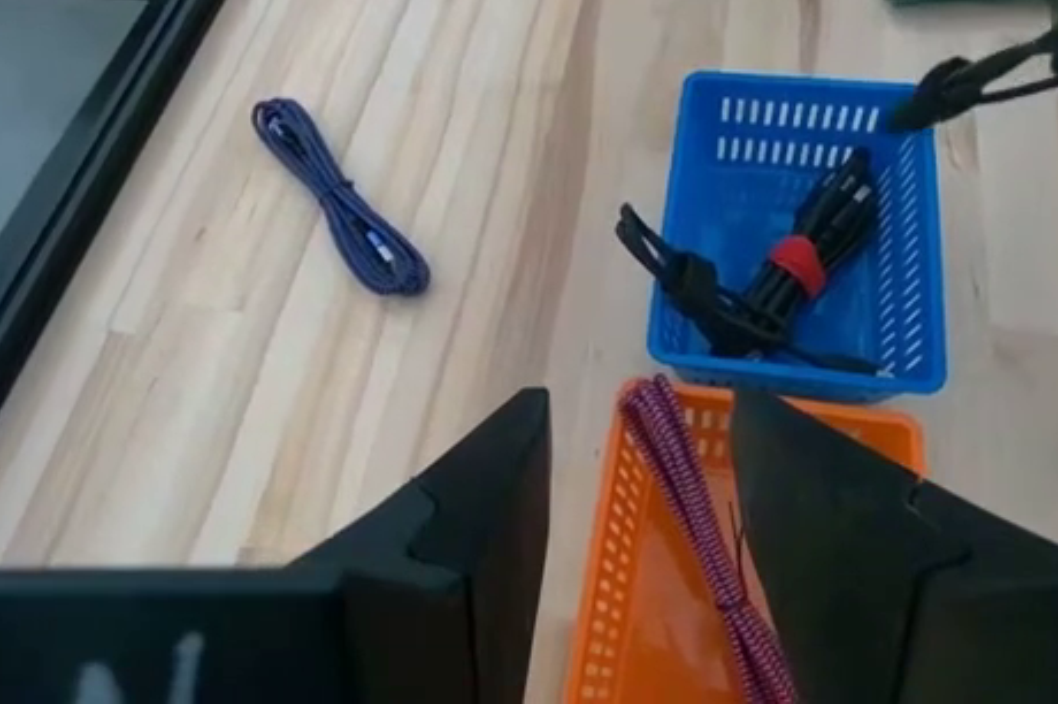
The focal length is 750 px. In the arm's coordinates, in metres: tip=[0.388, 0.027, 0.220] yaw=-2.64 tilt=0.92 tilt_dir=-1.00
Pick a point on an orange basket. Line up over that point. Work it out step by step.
Orange basket: pixel (647, 585)
Spot straight below the gripper: (661, 642)
Offset right in the image ≈ -0.004 m
Offset up in the image ≈ 0.022 m
Image right, in the arm's axes = (cos(yaw), sin(yaw)) = (cos(-2.64), sin(-2.64)) = (-0.877, -0.481)
Image up, in the arm's axes = (-sin(yaw), cos(yaw)) = (0.481, -0.877)
Move = offset right × image right + offset up × image up = -0.004 × (-0.877, -0.481) + 0.022 × (0.481, -0.877) = (0.014, -0.017) m
Target = tip + move = (0.388, 0.027) + (0.014, -0.017) = (0.402, 0.010) m
Length of the move = √(0.014² + (-0.017)²) = 0.022 m
Lined up already (within 0.02 m)? 0.022 ≥ 0.02, so no
